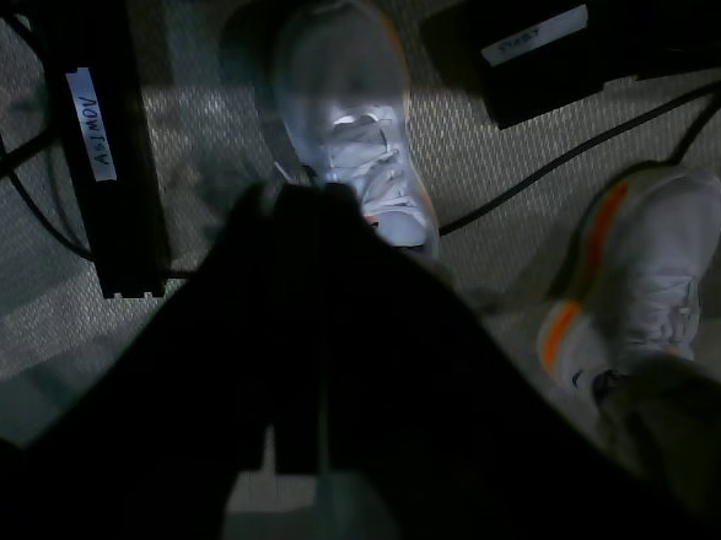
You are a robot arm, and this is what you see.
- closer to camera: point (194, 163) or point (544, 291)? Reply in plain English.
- Comparing point (194, 163) with point (544, 291), the nearer to the camera is point (194, 163).
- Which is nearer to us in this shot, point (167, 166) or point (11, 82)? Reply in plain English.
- When point (167, 166) and point (11, 82) are compared by distance to the camera, the closer is point (11, 82).
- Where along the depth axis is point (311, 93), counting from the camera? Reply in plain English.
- The camera sees point (311, 93) at a depth of 51.3cm.
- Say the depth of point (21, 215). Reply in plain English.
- The range from the camera to point (21, 215) is 55.0cm.
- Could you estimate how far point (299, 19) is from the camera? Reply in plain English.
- In camera coordinates, point (299, 19) has a depth of 51.2cm.
